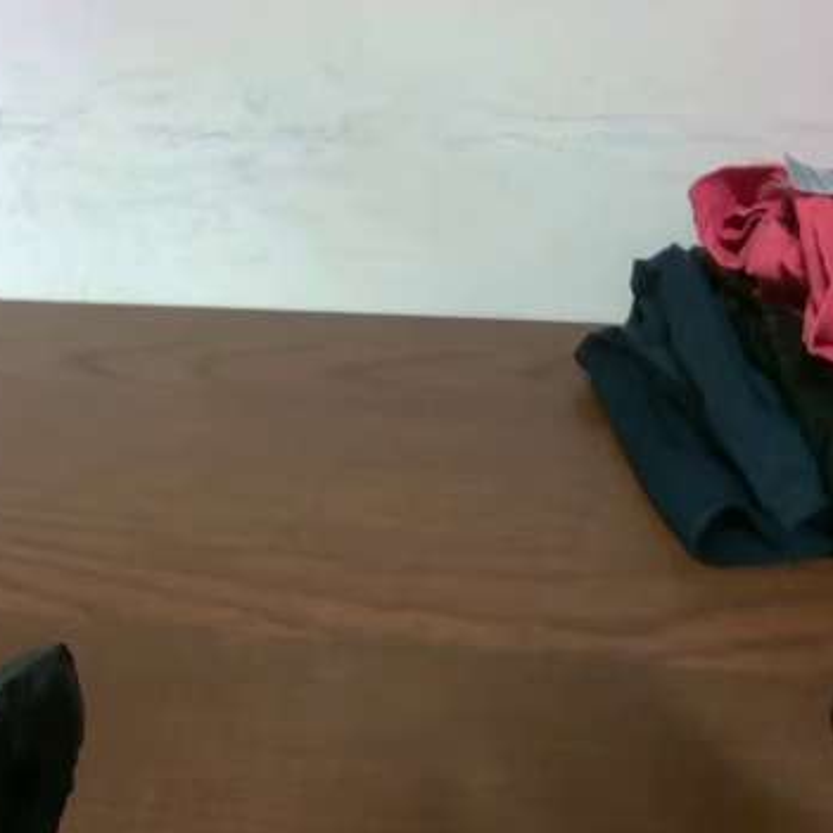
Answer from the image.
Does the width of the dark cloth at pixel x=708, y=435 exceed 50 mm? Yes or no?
yes
